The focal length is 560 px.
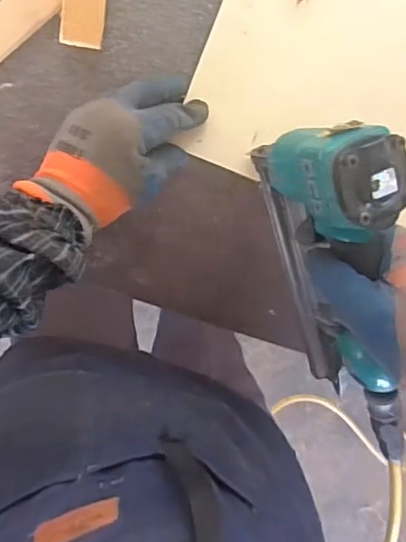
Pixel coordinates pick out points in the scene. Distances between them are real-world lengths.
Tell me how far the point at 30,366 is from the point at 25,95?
34.2 centimetres

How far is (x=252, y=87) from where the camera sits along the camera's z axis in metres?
0.47

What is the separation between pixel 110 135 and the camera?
404mm

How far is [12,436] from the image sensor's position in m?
0.57

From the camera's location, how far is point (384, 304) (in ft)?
1.20

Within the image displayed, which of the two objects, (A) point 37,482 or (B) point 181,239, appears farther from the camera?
(B) point 181,239

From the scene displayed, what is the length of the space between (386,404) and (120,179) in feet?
0.86

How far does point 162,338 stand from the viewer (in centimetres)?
99.4

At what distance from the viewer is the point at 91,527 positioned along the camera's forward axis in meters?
0.42

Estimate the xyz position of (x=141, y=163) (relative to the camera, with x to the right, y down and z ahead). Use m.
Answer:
(-0.049, -0.086, 0.430)

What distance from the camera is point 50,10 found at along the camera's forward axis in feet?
1.46

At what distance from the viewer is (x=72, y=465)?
0.50 metres

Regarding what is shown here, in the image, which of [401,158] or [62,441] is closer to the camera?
[401,158]

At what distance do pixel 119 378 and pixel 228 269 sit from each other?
189mm

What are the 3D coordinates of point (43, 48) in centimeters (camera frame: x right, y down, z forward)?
(-14.1, -19.8, 46.4)

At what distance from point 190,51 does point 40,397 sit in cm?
38.8

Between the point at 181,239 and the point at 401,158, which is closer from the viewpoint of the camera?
the point at 401,158

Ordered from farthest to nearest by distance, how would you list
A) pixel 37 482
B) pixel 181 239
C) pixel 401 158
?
pixel 181 239
pixel 37 482
pixel 401 158

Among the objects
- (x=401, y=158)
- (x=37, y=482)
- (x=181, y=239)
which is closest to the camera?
(x=401, y=158)

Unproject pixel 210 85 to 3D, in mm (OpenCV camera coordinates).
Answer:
(6, -164, 468)

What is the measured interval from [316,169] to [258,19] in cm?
19.6

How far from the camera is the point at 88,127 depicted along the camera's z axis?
1.340 ft

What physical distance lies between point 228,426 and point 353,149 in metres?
0.41
